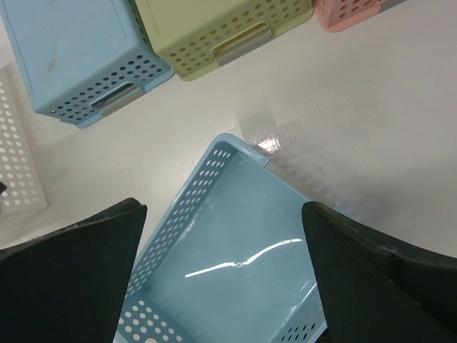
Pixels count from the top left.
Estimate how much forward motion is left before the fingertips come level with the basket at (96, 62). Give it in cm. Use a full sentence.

Ignoring sideways offset, the basket at (96, 62) is ahead of the fingertips along the approach axis by 25.4 cm.

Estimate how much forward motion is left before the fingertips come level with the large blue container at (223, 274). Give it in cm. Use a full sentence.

Ignoring sideways offset, the large blue container at (223, 274) is ahead of the fingertips along the approach axis by 6.1 cm.

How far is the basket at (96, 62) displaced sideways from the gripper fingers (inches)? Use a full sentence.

The lateral offset of the basket at (96, 62) from the gripper fingertips is 6.6 in to the left.

